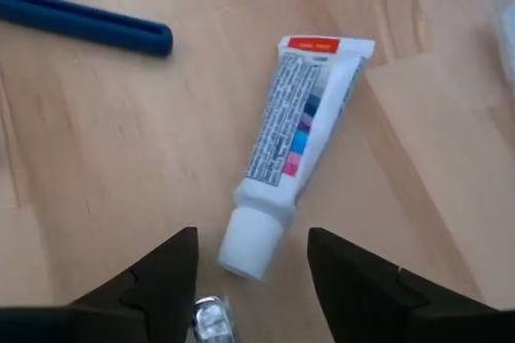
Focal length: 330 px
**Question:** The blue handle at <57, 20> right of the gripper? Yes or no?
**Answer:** no

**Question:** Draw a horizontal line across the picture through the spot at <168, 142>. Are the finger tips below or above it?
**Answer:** below

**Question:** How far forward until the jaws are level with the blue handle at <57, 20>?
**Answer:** 3.9 cm

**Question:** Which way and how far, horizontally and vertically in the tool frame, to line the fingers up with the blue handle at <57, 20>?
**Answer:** left by 7.2 cm / up by 7.2 cm

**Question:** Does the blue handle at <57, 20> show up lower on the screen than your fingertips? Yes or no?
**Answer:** no

